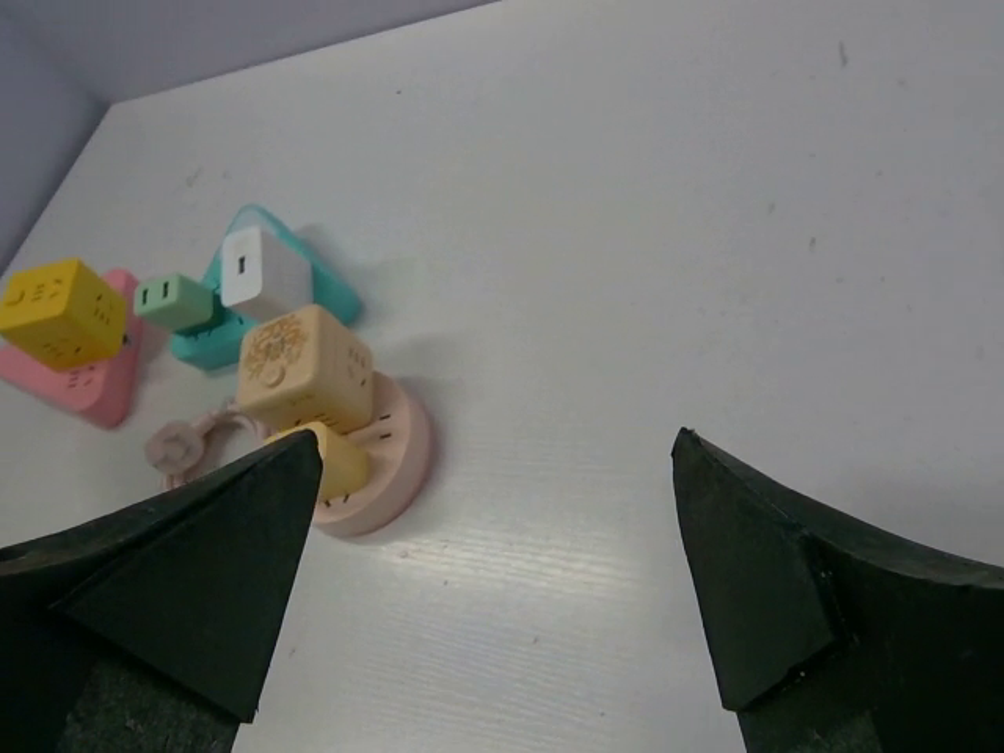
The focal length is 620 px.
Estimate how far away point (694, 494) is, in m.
0.131
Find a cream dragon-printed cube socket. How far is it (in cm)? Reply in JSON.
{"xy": [305, 369], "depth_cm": 32.6}
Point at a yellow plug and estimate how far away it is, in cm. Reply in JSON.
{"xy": [65, 314], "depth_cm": 45.0}
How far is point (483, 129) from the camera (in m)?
0.508
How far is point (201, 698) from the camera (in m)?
0.097
